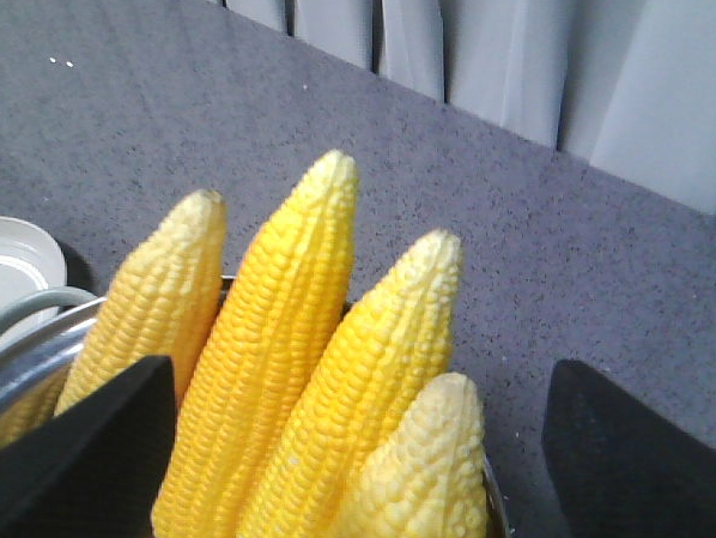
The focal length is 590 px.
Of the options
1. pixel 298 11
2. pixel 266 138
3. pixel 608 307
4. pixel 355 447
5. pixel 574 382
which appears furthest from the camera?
pixel 298 11

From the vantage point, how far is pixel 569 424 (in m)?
0.110

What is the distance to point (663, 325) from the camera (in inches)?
15.11

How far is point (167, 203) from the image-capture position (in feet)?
1.649

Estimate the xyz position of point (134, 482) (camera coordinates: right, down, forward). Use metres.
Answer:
(-0.037, 0.036, 0.101)

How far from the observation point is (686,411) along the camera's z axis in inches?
13.66

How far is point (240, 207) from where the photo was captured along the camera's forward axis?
491mm

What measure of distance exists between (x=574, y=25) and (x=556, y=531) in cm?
32.8

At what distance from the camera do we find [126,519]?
9.8cm

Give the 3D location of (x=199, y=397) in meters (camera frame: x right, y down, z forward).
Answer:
(-0.060, 0.049, 0.229)

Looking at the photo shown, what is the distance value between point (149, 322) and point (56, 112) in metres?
0.486

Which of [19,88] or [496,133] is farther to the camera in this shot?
[19,88]

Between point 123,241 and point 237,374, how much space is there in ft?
0.995

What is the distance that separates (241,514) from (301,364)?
0.070m

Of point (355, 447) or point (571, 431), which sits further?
point (355, 447)

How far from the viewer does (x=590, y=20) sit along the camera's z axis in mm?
407

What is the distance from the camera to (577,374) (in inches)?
4.28

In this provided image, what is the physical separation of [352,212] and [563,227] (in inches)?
10.92

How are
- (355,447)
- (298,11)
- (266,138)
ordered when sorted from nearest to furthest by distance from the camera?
(355,447), (266,138), (298,11)

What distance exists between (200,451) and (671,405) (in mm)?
272

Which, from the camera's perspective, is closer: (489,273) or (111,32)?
(489,273)

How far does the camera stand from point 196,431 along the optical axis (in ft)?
0.758

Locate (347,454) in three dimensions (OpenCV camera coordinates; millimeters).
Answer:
(-3, 60, 195)
